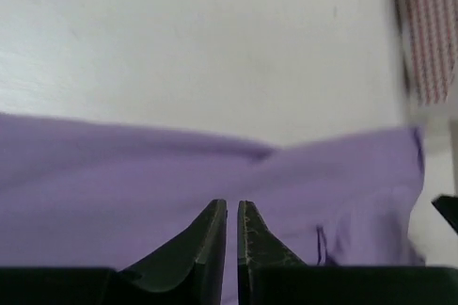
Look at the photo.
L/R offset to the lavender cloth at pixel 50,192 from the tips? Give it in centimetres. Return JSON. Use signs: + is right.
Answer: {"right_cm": -10.9}
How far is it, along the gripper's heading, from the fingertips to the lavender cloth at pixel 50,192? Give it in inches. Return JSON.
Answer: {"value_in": 1.7}
